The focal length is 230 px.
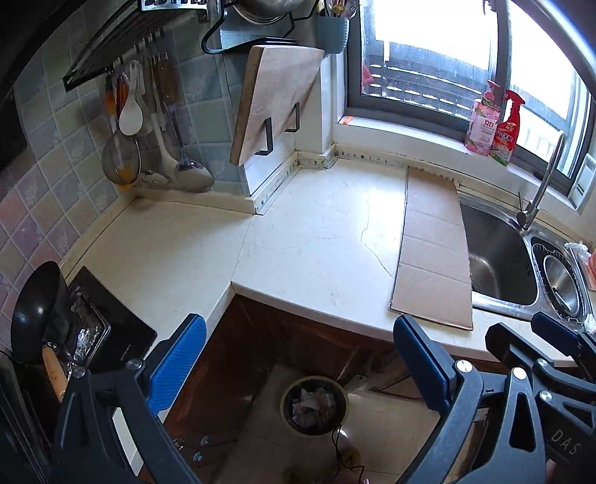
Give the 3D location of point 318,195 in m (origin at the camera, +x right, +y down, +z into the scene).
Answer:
(0.054, -0.143, 0.565)

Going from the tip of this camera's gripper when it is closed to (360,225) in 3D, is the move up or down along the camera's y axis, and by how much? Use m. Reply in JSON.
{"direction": "up", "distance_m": 0.094}

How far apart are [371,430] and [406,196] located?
94.7 centimetres

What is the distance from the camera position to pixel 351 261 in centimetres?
42.2

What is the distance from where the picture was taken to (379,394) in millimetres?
826

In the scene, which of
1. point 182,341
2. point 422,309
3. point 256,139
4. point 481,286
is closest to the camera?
point 182,341

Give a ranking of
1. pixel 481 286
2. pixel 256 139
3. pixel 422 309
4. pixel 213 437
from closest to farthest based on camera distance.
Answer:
pixel 422 309
pixel 256 139
pixel 213 437
pixel 481 286

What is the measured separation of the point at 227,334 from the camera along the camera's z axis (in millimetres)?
463

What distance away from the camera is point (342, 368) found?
59.6 centimetres

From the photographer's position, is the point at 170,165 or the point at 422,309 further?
the point at 170,165

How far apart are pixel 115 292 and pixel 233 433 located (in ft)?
2.23

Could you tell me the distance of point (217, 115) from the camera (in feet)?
1.22

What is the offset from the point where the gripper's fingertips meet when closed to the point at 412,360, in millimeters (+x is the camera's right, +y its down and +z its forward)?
(51, 13, -46)

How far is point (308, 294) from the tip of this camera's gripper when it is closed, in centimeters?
25.4

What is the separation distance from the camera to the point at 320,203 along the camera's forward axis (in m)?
0.54

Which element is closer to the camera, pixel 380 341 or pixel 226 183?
pixel 380 341

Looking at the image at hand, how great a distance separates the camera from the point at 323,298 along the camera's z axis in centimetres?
37.5

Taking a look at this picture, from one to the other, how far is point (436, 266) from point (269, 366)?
2.603 ft

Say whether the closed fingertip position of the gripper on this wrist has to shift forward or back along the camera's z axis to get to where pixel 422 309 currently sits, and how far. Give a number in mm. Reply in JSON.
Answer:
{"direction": "forward", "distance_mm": 203}

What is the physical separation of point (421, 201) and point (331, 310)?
38.5cm

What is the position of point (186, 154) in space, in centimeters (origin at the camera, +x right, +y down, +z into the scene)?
(-25.8, -22.9, 45.8)

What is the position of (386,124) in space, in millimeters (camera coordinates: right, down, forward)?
(299, -430, 644)

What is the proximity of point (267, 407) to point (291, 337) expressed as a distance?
566 mm

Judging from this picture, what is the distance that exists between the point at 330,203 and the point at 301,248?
0.16m

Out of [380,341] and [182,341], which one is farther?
[380,341]

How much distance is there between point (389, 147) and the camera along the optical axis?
64.0 cm

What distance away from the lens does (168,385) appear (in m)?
0.07
